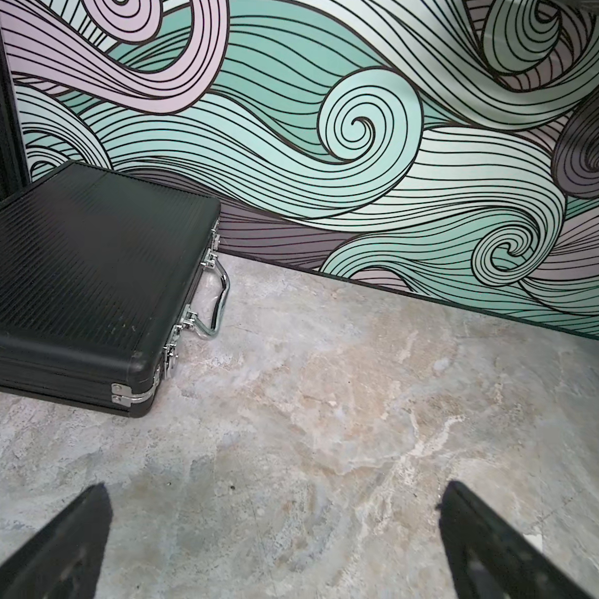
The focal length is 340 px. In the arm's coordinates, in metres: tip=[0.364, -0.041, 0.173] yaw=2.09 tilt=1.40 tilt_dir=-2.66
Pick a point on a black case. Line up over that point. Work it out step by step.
Black case: pixel (45, 282)
Spot straight below the gripper: below the picture
Error right in the picture ≈ -0.175 m
Error up in the picture ≈ 0.196 m
Picture right, in the arm's axes = (cos(yaw), sin(yaw)) = (cos(2.09), sin(2.09)) = (-0.496, 0.868)
Picture up, in the arm's axes = (-sin(yaw), cos(yaw)) = (-0.868, -0.496)
Move = error right · picture right + error up · picture up = -0.175 · (-0.496, 0.868) + 0.196 · (-0.868, -0.496) = (-0.083, -0.249) m
Target = tip + move = (0.364, -0.041) + (-0.083, -0.249) = (0.281, -0.290) m
Distance to move = √((-0.083)² + (-0.249)²) = 0.262 m
Lined up before the move (within 0.02 m)? 0.262 ≥ 0.02, so no
